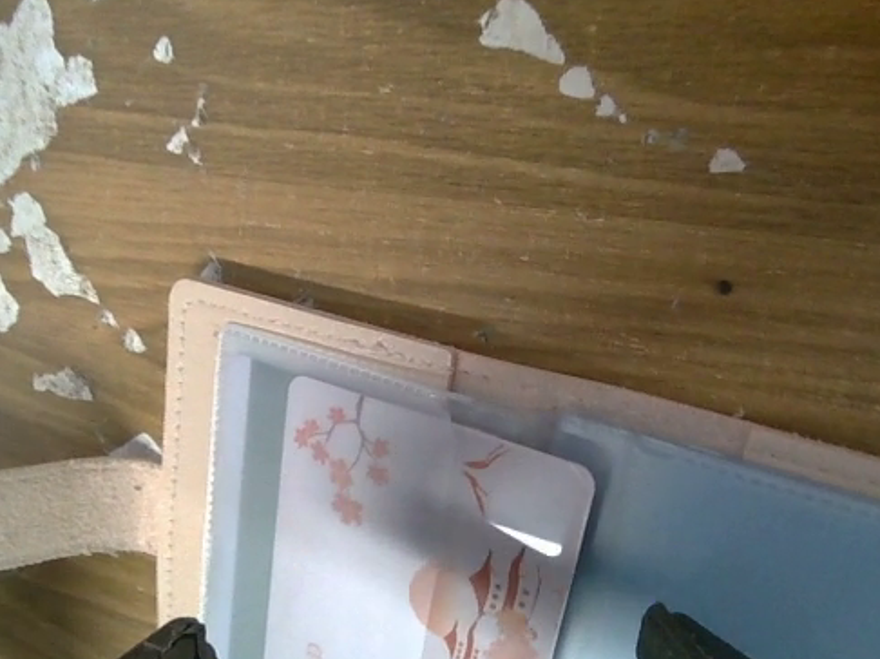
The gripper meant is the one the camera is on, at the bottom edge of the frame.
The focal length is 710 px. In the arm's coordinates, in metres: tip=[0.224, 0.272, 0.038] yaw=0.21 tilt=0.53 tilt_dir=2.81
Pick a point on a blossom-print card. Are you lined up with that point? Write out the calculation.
Blossom-print card: pixel (417, 605)
Where the gripper would land: (489, 593)
Gap right in the image ≈ -0.012 m
Gap up in the image ≈ -0.004 m
Image right, in the arm's axes = (cos(yaw), sin(yaw)) = (cos(0.21), sin(0.21)) = (0.978, 0.208)
Image up, in the arm's axes = (-sin(yaw), cos(yaw)) = (-0.208, 0.978)
Move = gap right * image right + gap up * image up = -0.012 * (0.978, 0.208) + (-0.004) * (-0.208, 0.978) = (-0.011, -0.006) m
New position = tip + move = (0.224, 0.272) + (-0.011, -0.006) = (0.213, 0.266) m
Distance to move = sqrt((-0.011)^2 + (-0.006)^2) = 0.013 m
Lined up (within 0.02 m)? 0.013 < 0.02, so yes
